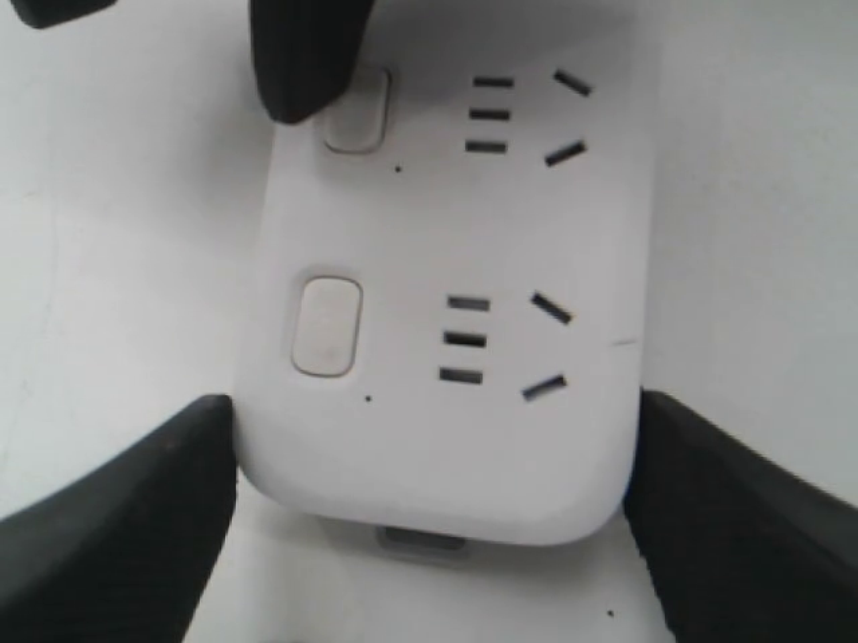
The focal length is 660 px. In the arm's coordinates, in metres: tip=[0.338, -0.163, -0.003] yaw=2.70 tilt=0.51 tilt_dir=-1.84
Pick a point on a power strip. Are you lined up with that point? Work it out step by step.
Power strip: pixel (444, 430)
Going straight down, the gripper lands at: (435, 467)
Offset right in the picture ≈ 0.002 m
Offset up in the picture ≈ 0.008 m
Picture right, in the arm's axes = (cos(yaw), sin(yaw)) = (cos(2.70), sin(2.70)) = (-0.904, 0.427)
Picture up, in the arm's axes = (-sin(yaw), cos(yaw)) = (-0.427, -0.904)
Move = offset right × picture right + offset up × picture up = 0.002 × (-0.904, 0.427) + 0.008 × (-0.427, -0.904) = (-0.005, -0.006) m
Goal = tip + move = (0.338, -0.163) + (-0.005, -0.006) = (0.333, -0.169) m
Distance to move = √((-0.005)² + (-0.006)²) = 0.008 m
Lined up (within 0.02 m)? 0.008 < 0.02, so yes
